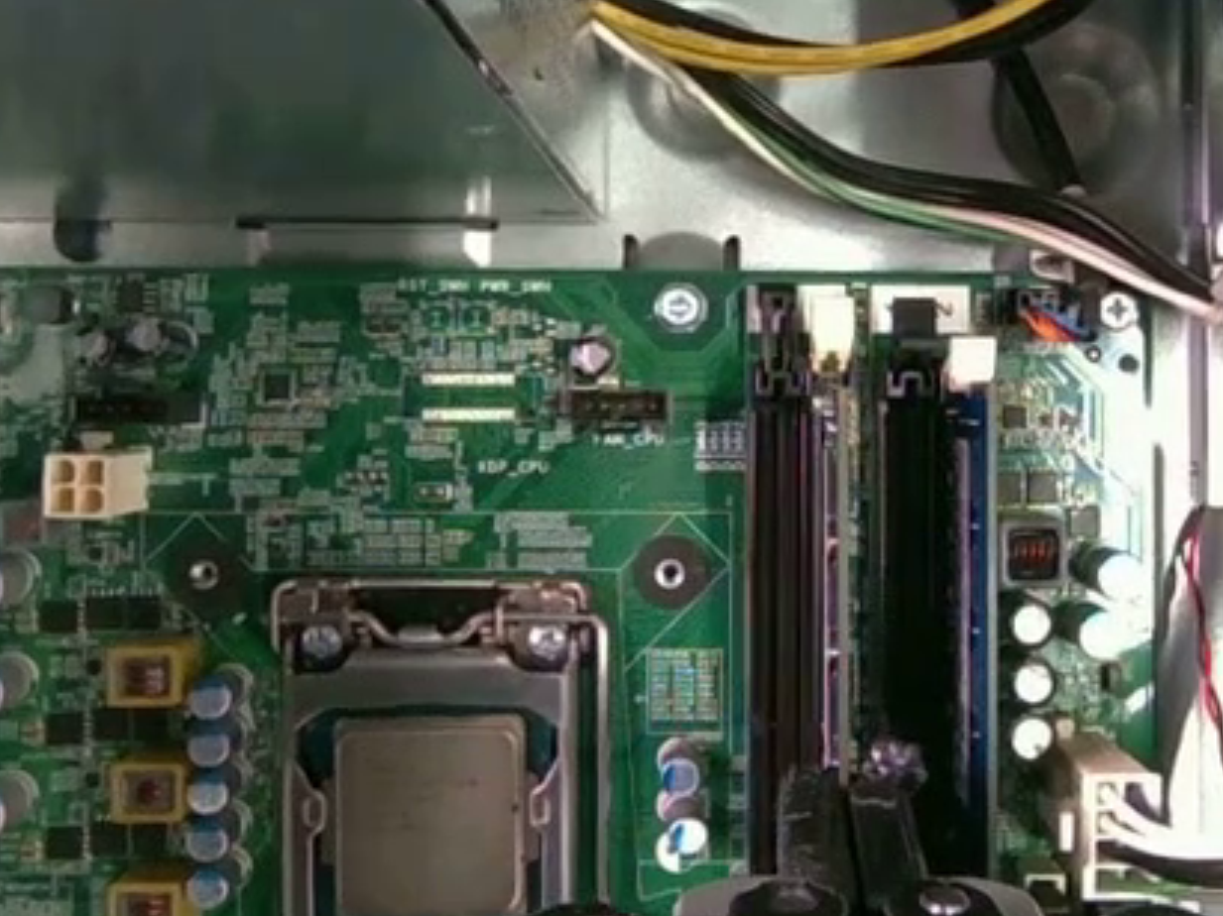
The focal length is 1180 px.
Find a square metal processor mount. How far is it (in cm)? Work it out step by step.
Location: (432, 801)
Edge pixels: (328, 822), (525, 822)
Size in pixels = 525 - 328 = 197 px
Actual size: about 3.1 cm
Distance = focal length * actual size / size in pixels = 1180 * 3.1 / 197 = 18.6 cm
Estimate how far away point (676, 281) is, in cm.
19.4
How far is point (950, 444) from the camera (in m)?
0.179
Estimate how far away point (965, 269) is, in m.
0.202
